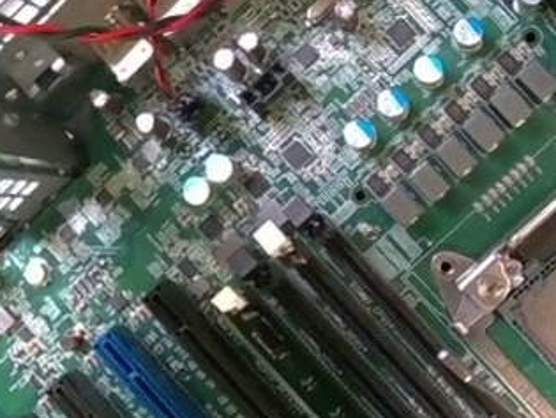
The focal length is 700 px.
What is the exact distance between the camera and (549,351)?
0.620 ft

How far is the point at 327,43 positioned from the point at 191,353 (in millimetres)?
99

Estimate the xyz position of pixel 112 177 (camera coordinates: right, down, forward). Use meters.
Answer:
(-0.050, -0.009, 0.219)

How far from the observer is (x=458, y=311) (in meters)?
0.196

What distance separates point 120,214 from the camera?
0.218m

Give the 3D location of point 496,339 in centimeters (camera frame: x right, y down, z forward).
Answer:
(6.3, 3.8, 19.4)

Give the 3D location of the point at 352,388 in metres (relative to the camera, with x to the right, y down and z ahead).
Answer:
(0.022, 0.053, 0.202)

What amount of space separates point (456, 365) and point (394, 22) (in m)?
0.102

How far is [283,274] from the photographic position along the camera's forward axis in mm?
203

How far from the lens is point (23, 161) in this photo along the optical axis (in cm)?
19.4

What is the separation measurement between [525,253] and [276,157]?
0.078 meters

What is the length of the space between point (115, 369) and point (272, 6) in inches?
4.58

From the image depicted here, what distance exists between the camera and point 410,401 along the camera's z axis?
19.8cm

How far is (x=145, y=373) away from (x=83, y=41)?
9.5cm

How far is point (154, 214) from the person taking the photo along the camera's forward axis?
8.52 inches

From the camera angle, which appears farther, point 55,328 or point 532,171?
point 55,328

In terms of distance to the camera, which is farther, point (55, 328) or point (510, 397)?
point (55, 328)

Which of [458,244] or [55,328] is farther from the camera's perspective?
[55,328]

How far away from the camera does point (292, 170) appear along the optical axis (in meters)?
0.208

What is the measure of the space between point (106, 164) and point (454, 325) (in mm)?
115

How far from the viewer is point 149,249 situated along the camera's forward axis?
0.710ft
